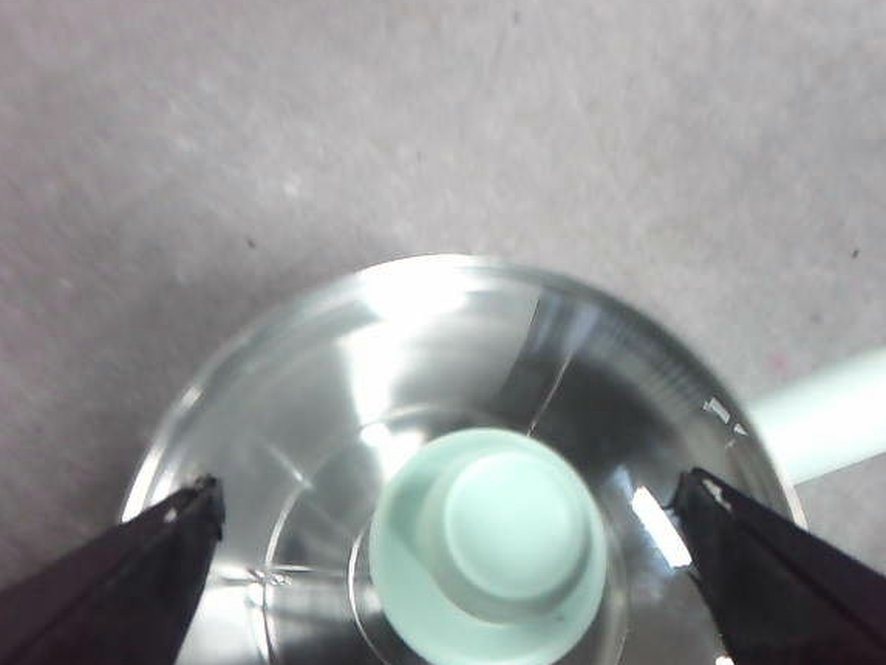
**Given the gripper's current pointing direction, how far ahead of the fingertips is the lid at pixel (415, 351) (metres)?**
~0.076 metres

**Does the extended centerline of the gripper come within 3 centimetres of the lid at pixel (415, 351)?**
Yes

